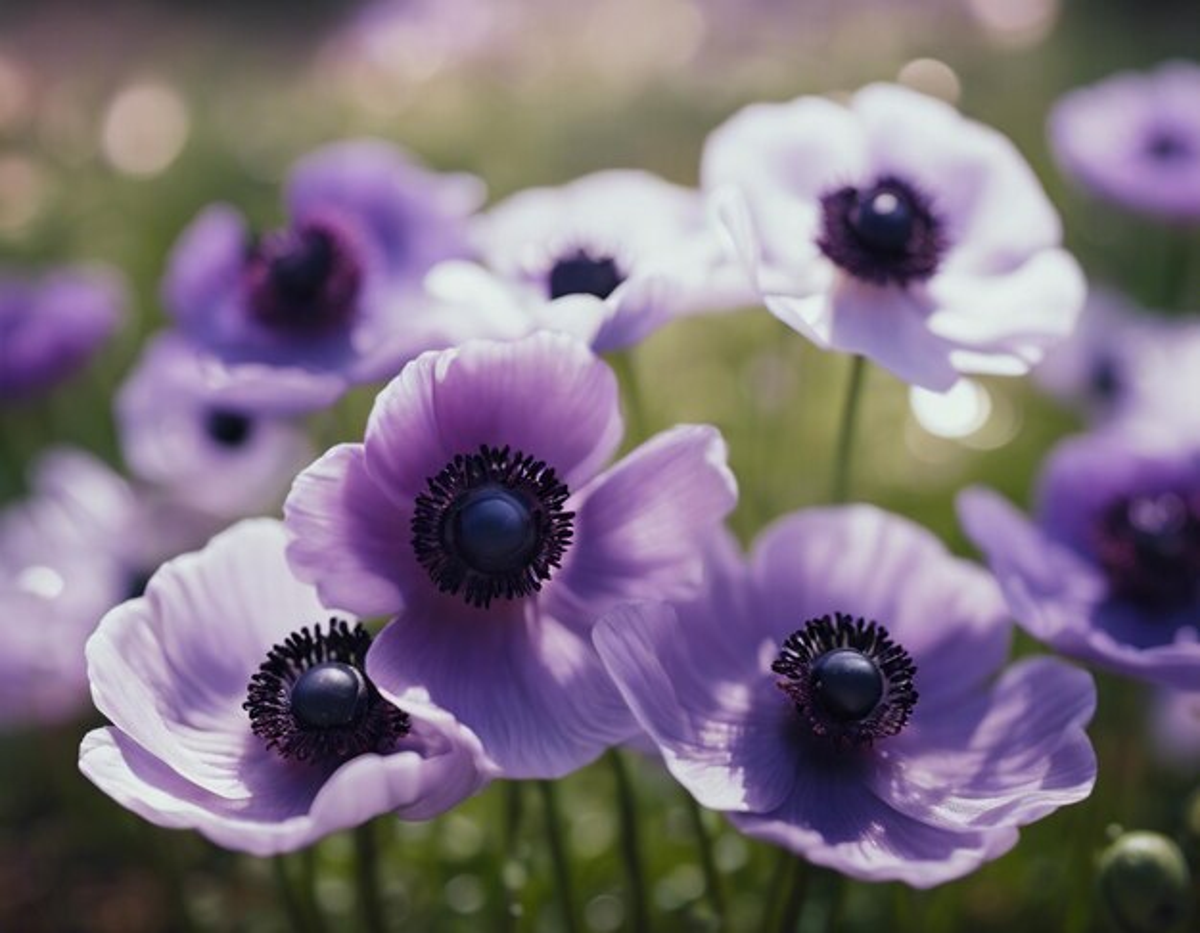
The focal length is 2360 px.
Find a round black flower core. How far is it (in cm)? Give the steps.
Pixel: (323, 698)
Opposite edges: (261, 665), (399, 738)
Size in pixels = √((399 - 261)² + (738 - 665)²) = 156 px
Physical size ≈ 2.2 cm
Distance = focal length · physical size / size in pixels = 2360 · 2.2 / 156 = 33.3 cm
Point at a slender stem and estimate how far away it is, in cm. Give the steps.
Pixel: (848, 430)
Opposite edges: (836, 500), (859, 357)
Size in pixels = √((859 - 836)² + (500 - 357)²) = 145 px
Physical size ≈ 2.5 cm
Distance = focal length · physical size / size in pixels = 2360 · 2.5 / 145 = 40.7 cm
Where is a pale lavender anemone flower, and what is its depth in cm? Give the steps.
Pixel: (855, 702)
Opposite edges: (606, 617), (1093, 778)
Size in pixels = √((1093 - 606)² + (778 - 617)²) = 513 px
Physical size ≈ 7.7 cm
Distance = focal length · physical size / size in pixels = 2360 · 7.7 / 513 = 35.4 cm
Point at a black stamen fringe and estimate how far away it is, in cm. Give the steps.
Pixel: (512, 481)
Opposite edges: (422, 566), (558, 479)
Size in pixels = √((558 - 422)² + (566 - 479)²) = 161 px
Physical size ≈ 2.4 cm
Distance = focal length · physical size / size in pixels = 2360 · 2.4 / 161 = 35.2 cm
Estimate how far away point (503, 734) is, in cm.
33.2
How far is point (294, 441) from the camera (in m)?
0.540
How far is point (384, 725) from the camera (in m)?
0.339
